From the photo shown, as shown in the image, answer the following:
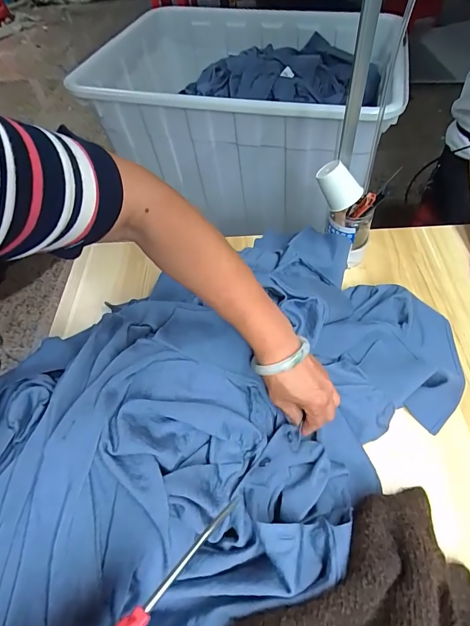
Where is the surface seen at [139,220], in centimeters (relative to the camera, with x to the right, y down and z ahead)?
(-8.4, -8.4, 33.1)

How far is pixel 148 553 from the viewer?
0.373 meters

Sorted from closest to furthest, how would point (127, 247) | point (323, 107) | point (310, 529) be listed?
1. point (310, 529)
2. point (127, 247)
3. point (323, 107)

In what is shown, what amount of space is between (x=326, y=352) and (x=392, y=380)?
0.317 feet

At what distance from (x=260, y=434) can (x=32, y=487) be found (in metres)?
0.227

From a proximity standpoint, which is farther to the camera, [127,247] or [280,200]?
[280,200]

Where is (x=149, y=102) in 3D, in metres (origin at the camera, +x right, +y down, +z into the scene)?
(-0.229, -0.571, 0.971)

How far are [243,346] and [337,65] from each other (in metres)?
1.271

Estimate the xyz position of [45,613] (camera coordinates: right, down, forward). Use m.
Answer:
(-0.155, 0.246, 0.332)

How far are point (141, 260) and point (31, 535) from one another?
521 mm

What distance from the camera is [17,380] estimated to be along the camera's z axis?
488 millimetres

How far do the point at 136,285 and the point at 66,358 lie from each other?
30.1cm

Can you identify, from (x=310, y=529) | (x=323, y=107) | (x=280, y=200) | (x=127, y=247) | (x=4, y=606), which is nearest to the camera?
(x=4, y=606)

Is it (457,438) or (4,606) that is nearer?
(4,606)

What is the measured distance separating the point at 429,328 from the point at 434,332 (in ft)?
0.036

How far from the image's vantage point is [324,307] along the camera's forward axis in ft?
1.630

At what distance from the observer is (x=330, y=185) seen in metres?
0.564

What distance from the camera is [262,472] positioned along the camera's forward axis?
422mm

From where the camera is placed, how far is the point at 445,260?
660 mm

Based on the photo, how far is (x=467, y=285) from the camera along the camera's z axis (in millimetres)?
622

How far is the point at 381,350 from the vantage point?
52.1 centimetres

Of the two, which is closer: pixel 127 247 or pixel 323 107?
pixel 127 247

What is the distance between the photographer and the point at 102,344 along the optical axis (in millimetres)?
465
